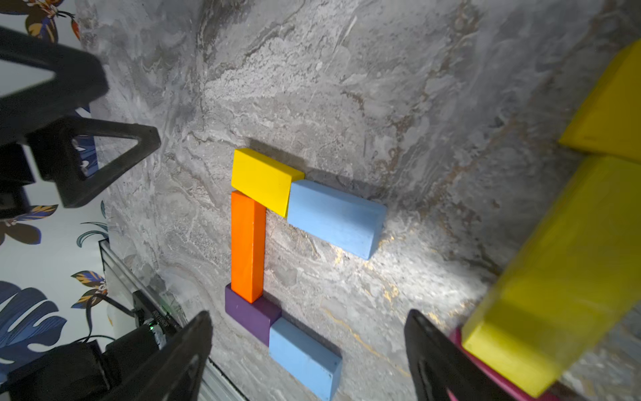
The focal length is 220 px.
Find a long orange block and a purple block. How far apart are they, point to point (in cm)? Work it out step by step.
Long orange block: pixel (248, 211), depth ≈ 18.2 cm
Purple block: pixel (257, 315), depth ≈ 19.7 cm
Difference in the image plane ≈ 8.6 cm
Depth difference = 19.7 - 18.2 = 1.5 cm
Total distance = √(difference in the image plane² + depth difference²) = √(8.6² + 1.5²) = 8.7 cm
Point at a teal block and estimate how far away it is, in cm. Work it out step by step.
Pixel: (312, 364)
Edges: (292, 375), (316, 340)
Size in the image = √((316 - 292)² + (375 - 340)²) = 42 px
Actual size ≈ 3.3 cm
Depth = focal length × actual size / size in the image = 220 × 3.3 / 42 = 17.3 cm
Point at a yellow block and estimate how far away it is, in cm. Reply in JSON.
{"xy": [263, 178], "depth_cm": 16.4}
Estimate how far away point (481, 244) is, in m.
0.11
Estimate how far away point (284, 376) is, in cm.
21.3
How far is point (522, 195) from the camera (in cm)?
9.5
